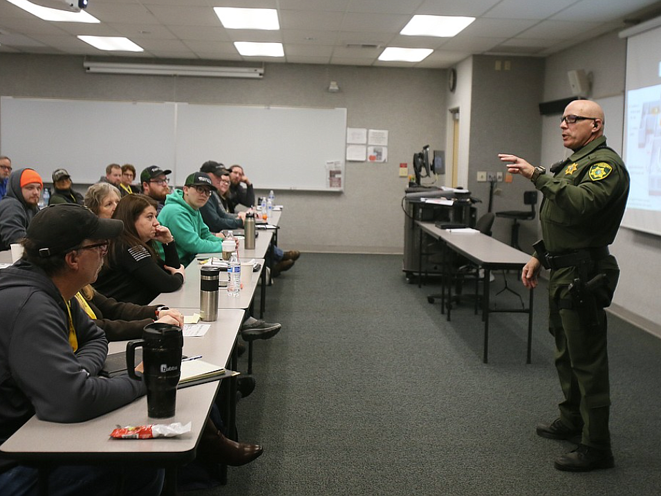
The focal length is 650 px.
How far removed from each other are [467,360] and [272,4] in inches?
143

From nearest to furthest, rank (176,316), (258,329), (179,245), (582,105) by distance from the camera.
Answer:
(176,316), (582,105), (258,329), (179,245)

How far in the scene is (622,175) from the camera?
296 centimetres

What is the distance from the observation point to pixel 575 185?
3.03m

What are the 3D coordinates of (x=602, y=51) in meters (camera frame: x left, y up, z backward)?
(-2.80, 2.02, -6.80)

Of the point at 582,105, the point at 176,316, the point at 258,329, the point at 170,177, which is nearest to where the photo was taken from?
the point at 176,316

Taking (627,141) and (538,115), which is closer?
(627,141)

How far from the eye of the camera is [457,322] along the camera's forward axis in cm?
586

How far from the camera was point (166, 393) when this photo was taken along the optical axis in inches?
66.1

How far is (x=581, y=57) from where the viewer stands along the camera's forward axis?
7.36m

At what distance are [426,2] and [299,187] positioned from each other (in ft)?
15.3

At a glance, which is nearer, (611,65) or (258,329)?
(258,329)

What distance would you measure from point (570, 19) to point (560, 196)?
4047 millimetres

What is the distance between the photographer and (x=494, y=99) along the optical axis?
8.50 m

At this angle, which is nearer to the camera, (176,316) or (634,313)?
(176,316)

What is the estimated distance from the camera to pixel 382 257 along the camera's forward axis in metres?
9.83

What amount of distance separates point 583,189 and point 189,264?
265 centimetres

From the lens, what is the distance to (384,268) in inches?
348

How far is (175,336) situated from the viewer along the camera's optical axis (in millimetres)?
1654

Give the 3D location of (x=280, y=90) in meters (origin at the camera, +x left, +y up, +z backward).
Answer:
(0.76, 2.37, -9.82)

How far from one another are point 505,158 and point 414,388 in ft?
5.40

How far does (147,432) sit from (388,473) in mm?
1599

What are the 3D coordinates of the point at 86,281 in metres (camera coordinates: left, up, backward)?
(0.68, -0.09, -1.80)
